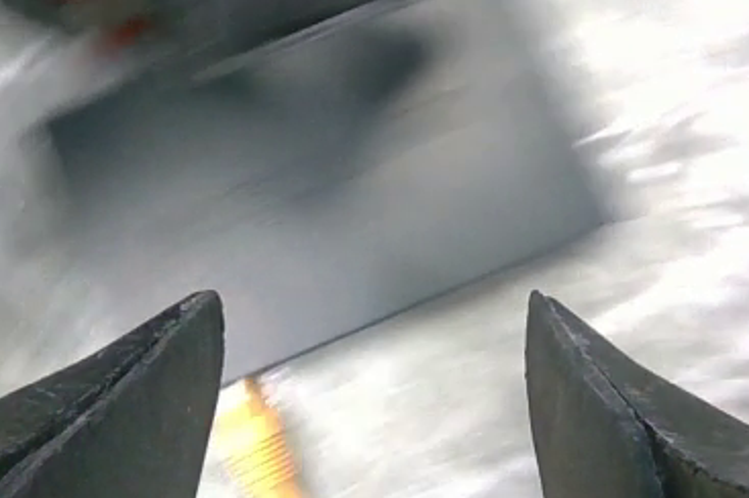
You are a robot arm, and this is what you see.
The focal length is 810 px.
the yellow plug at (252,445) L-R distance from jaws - left: 4.2 centimeters
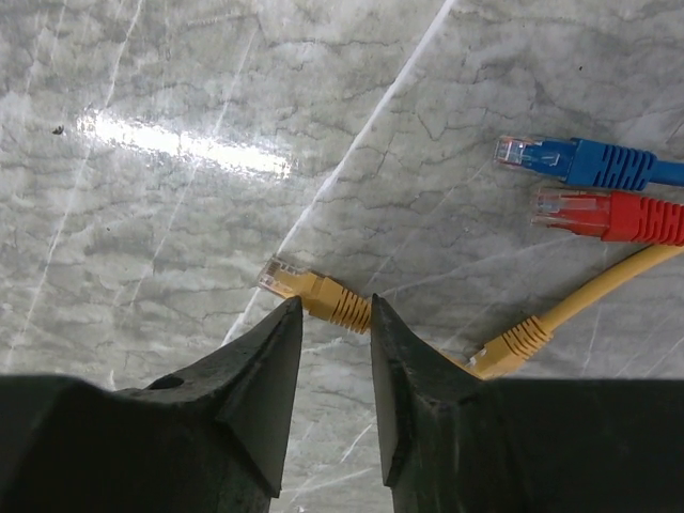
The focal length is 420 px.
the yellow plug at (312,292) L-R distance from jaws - left: 0.8 centimeters
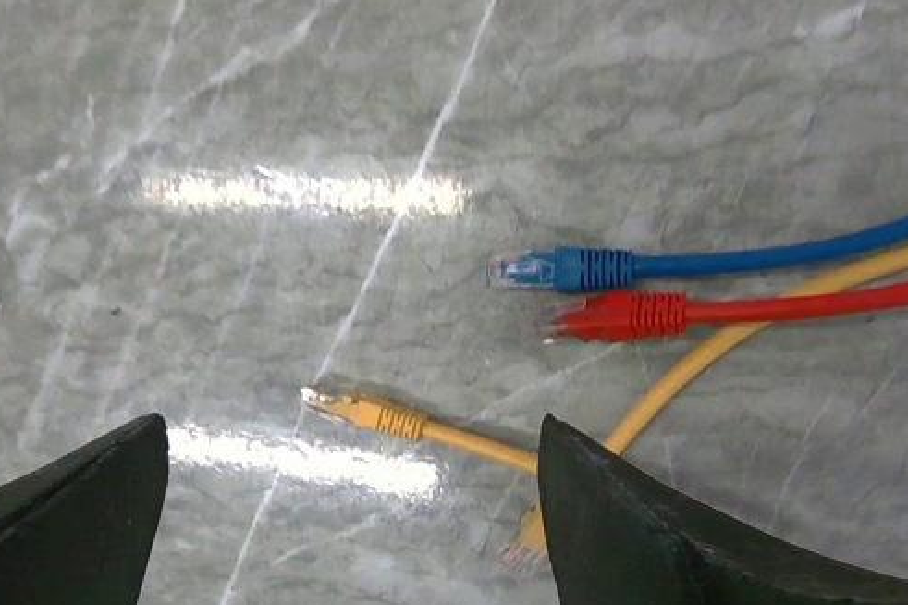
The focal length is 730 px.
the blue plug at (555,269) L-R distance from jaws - right: 5.9 centimeters
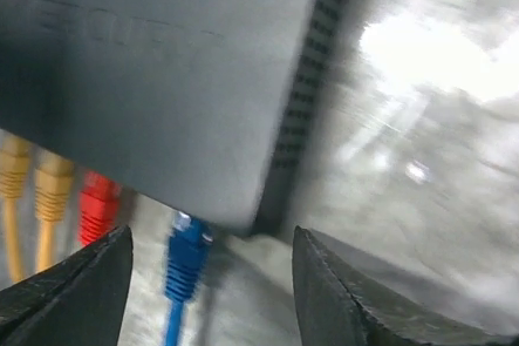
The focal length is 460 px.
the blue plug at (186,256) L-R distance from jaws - left: 0.8 centimeters
